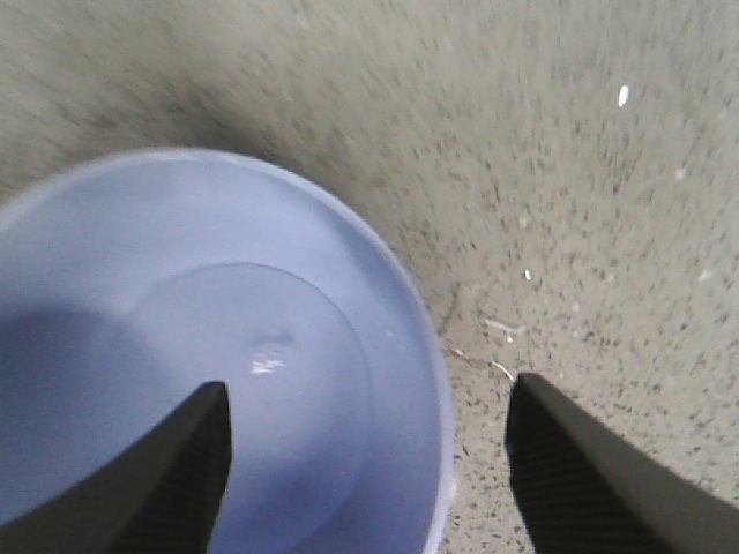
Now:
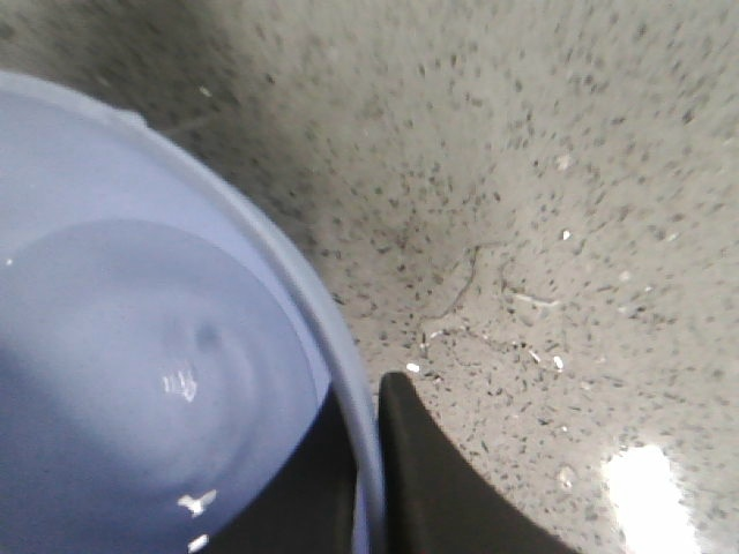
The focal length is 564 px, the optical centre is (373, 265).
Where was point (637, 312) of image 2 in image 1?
[588, 336]
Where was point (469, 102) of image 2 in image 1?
[451, 177]
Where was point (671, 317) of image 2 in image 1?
[615, 341]
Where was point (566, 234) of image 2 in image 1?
[527, 273]
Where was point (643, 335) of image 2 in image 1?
[593, 355]
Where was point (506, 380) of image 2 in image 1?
[482, 392]
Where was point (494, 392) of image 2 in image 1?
[473, 403]
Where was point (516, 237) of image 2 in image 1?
[488, 275]
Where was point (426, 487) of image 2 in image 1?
on the gripper
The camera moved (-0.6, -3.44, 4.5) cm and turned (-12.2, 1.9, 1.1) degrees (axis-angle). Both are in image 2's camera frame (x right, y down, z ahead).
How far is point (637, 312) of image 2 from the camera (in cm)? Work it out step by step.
Match in image 1: (588, 336)
Lens distortion: small
Without the rotation = (588, 336) rotated by (12.2, -1.9, -1.1) degrees = (566, 211)
Shift in y = 211 − 312 = -101 px
Pixels from centre = 211 − 265 = -54 px
Depth = (focal length × move down − pixels from centre × move ahead) / shift = (564 × (-3.44) − (-54) × 4.5) / (-101) = (-1940.16 − (-243)) / (-101) = -1697.16 / (-101) = 16.8 cm
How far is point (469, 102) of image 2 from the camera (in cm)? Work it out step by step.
Match in image 1: (451, 177)
Lens distortion: small
Without the rotation = (451, 177) rotated by (12.2, -1.9, -1.1) degrees = (433, 47)
Shift in y = 47 − 102 = -55 px
Pixels from centre = 47 − 265 = -218 px
Depth = (focal length × move down − pixels from centre × move ahead) / shift = (564 × (-3.44) − (-218) × 4.5) / (-55) = (-1940.16 − (-981)) / (-55) = -959.16 / (-55) = 17.4 cm
